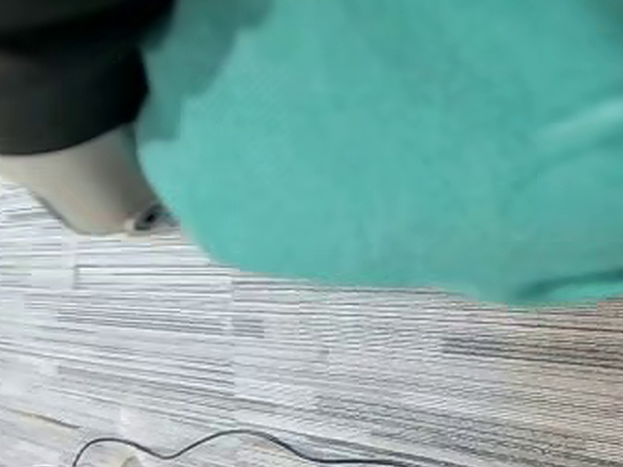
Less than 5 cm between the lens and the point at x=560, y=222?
No.
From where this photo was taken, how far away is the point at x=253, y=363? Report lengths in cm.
The point at x=253, y=363 sits about 93.3 cm away.
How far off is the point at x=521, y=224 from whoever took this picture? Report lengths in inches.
I'd say 3.8 in.
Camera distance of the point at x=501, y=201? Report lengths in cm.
That's 9.9 cm.
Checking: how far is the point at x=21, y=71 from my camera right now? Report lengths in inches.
Maybe 3.4 in.
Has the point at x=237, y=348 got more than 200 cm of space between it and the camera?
No.
